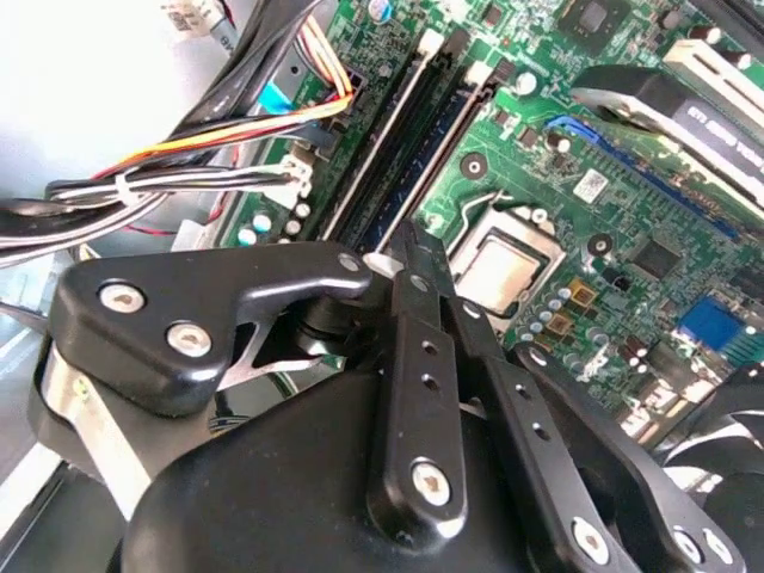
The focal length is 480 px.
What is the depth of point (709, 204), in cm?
17.9
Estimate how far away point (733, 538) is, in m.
0.175
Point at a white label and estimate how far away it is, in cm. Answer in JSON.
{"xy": [592, 184], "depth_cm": 21.3}
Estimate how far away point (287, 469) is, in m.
0.065
